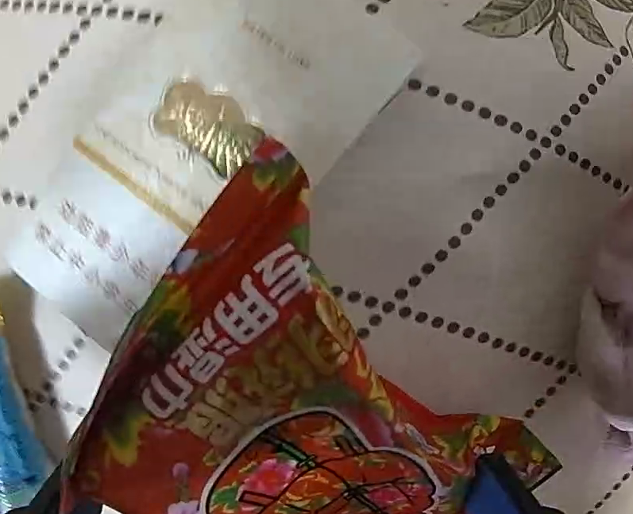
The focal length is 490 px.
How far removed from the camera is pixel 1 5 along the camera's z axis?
3.86 inches

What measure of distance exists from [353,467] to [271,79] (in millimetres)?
86

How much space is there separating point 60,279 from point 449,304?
9.6 cm

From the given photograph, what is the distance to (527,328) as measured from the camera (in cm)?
12.1

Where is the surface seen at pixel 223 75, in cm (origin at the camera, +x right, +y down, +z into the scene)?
(-2.0, -4.1, 10.1)

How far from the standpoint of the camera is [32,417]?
0.12 meters

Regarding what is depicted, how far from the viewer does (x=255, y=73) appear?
101 millimetres

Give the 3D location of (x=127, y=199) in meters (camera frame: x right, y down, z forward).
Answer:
(-0.042, -0.014, 0.104)

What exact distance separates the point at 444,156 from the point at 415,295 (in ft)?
0.11

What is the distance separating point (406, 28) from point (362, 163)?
35 mm

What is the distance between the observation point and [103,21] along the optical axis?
0.10 metres

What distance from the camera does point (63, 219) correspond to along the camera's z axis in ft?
0.34

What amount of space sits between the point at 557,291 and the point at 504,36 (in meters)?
0.07

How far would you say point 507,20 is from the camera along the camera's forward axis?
0.346 feet

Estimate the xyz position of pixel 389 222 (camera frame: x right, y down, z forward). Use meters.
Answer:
(0.017, -0.008, 0.114)

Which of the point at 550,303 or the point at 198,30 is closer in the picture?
the point at 198,30

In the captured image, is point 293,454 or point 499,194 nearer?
point 293,454

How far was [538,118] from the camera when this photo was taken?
11.0cm

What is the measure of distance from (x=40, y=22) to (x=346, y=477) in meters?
0.13

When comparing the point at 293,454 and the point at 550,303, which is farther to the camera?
the point at 550,303

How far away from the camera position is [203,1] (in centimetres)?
10.0
